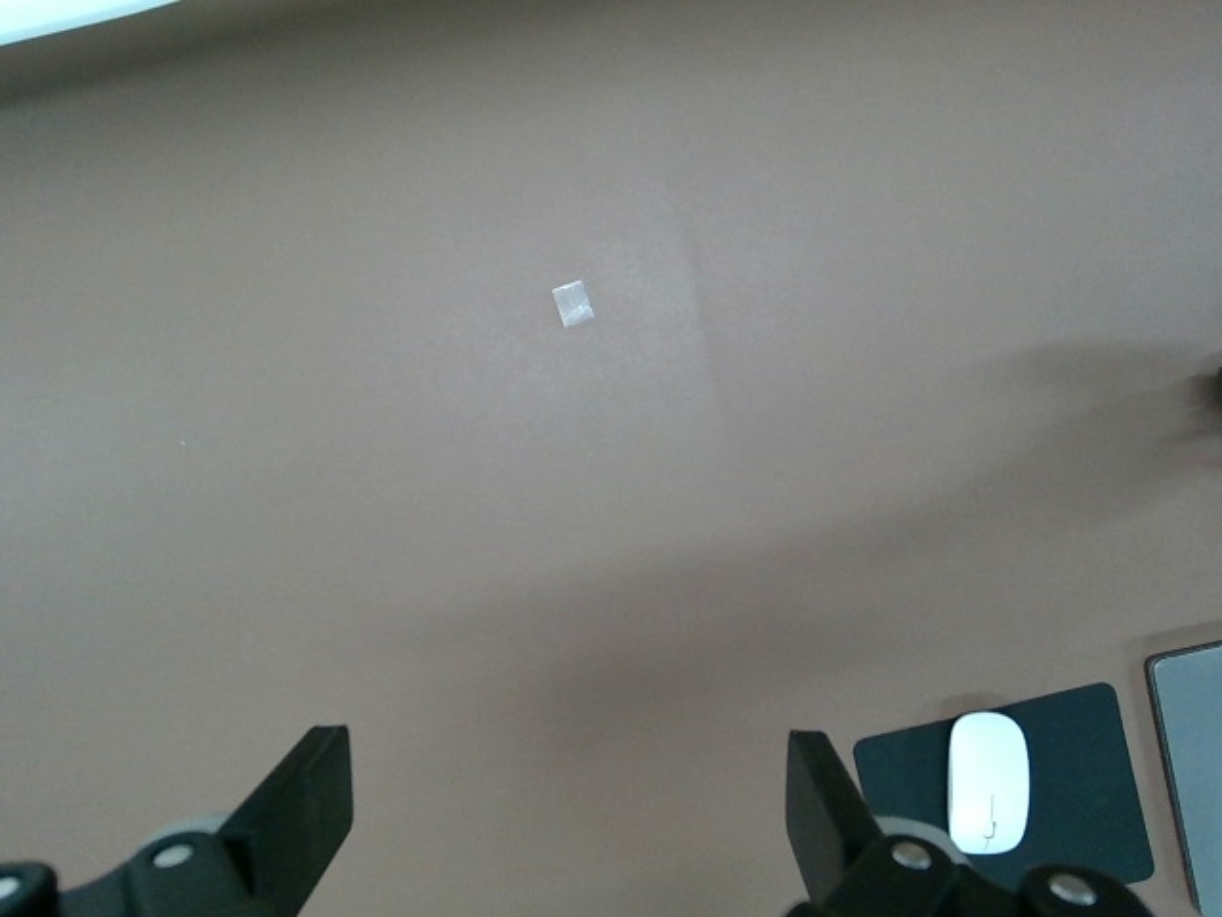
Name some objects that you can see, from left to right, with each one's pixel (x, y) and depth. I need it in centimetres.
1. small white sticker: [573, 304]; 55.6 cm
2. white computer mouse: [988, 786]; 55.3 cm
3. black mouse pad: [1085, 809]; 56.9 cm

